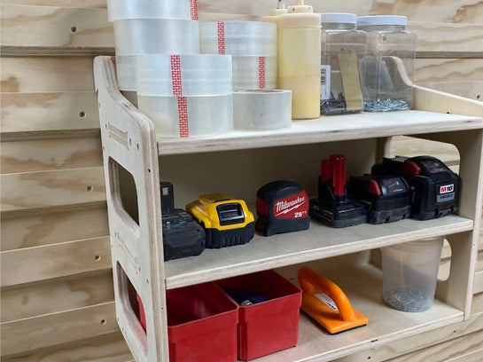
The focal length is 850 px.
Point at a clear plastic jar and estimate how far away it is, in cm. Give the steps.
Pixel: (339, 64)
Edges: (340, 114), (341, 13)
Size in the image = sqrt((341 - 340)^2 + (114 - 13)^2) = 101 px
Real size: about 14.3 cm
Distance = focal length * real size / size in the image = 850 * 14.3 / 101 = 120.3 cm
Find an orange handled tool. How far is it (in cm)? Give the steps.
Pixel: (327, 302)
Edges: (298, 273), (354, 327)
Size in the image = sqrt((354 - 298)^2 + (327 - 273)^2) = 78 px
Real size: about 11.4 cm
Distance = focal length * real size / size in the image = 850 * 11.4 / 78 = 124.2 cm
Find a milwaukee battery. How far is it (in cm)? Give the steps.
Pixel: (425, 184)
Edges: (385, 158), (457, 208)
Size in the image = sqrt((457 - 385)^2 + (208 - 158)^2) = 88 px
Real size: about 12.6 cm
Distance = focal length * real size / size in the image = 850 * 12.6 / 88 = 121.7 cm
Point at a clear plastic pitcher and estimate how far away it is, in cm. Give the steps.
Pixel: (411, 274)
Edges: (399, 310), (423, 240)
Size in the image = sqrt((423 - 399)^2 + (310 - 240)^2) = 74 px
Real size: about 11.1 cm
Distance = focal length * real size / size in the image = 850 * 11.1 / 74 = 127.5 cm
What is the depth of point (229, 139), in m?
1.009
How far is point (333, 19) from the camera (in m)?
1.194
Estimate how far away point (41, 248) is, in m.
1.196
